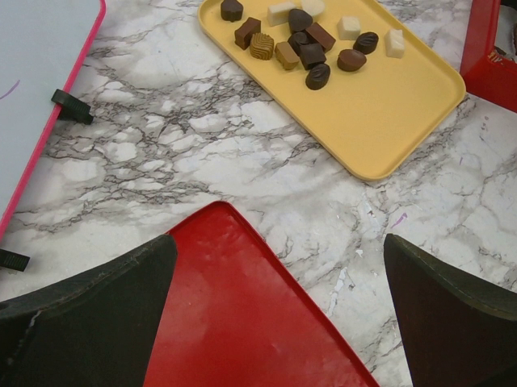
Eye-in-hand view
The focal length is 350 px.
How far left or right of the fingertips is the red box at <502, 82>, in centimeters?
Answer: 27.2 cm right
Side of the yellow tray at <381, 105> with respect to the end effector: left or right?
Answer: Right
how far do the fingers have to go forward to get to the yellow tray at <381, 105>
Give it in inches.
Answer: 11.2 in
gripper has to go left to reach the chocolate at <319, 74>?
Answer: No
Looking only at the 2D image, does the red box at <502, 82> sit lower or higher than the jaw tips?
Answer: Higher
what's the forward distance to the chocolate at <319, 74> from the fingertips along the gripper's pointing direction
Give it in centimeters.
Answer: 29.4 cm
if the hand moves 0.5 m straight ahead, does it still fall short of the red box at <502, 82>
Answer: No
